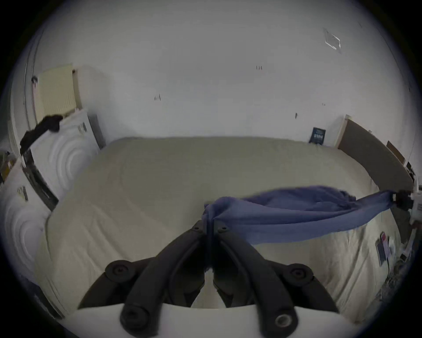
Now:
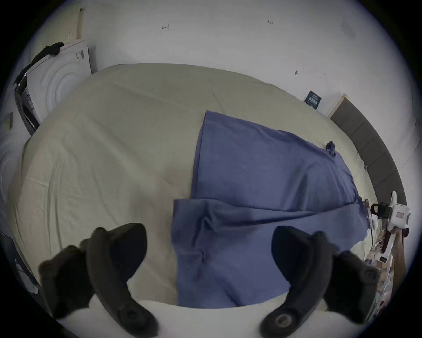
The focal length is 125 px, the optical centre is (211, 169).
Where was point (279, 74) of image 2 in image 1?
[280, 122]
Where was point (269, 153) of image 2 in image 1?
hidden
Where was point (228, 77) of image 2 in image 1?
[227, 153]
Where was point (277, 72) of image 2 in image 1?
[277, 120]
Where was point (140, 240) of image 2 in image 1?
on the gripper
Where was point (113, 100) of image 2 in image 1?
[120, 216]
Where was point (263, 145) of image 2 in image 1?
hidden
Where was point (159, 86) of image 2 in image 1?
[159, 195]
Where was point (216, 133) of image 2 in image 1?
hidden
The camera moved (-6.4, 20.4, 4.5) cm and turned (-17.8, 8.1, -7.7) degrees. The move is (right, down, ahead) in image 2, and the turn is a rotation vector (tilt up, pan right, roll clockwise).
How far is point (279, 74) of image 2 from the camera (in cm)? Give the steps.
In image 1: (280, 122)
Lens distortion: too large to triangulate
Estimated depth ≈ 66.2 cm
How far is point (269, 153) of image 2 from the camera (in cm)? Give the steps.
In image 1: hidden, so can't triangulate
Estimated depth ≈ 23.7 cm
